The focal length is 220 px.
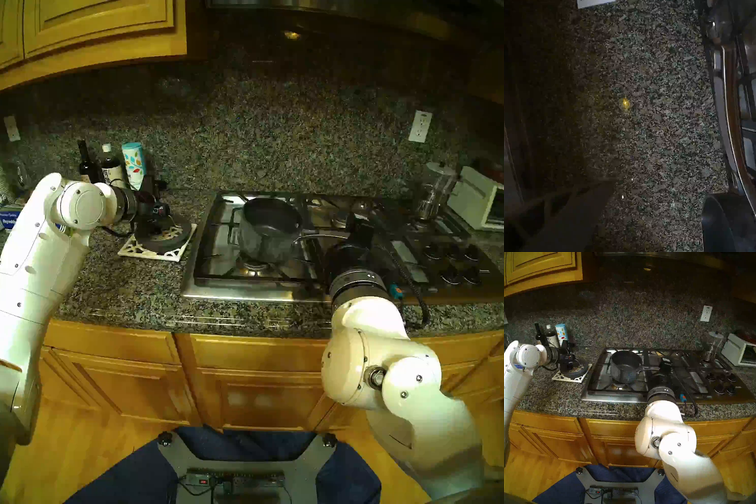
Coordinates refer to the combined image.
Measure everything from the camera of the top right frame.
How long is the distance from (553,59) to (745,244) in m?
0.665

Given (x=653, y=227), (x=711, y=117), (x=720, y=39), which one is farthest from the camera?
(x=653, y=227)

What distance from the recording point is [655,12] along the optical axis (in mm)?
609

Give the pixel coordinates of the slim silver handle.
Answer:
(733, 140)

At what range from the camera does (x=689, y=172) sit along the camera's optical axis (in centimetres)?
61.7

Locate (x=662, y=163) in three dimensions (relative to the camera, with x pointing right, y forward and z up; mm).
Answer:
(87, 629, -108)

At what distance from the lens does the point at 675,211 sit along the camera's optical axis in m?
0.631

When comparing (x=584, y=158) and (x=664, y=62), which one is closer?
(x=664, y=62)

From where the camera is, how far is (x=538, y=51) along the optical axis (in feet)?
2.208

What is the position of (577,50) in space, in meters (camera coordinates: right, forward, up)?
(-0.154, 0.653, 0.215)

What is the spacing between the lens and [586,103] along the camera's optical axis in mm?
657

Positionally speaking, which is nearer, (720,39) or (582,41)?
(720,39)

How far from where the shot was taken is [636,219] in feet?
2.139

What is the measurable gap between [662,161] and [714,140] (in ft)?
0.546

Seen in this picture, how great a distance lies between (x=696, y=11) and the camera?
1.914 feet

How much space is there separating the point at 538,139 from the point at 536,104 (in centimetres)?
10.2

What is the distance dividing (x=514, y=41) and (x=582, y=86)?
0.860ft

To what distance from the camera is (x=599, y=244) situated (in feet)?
2.218
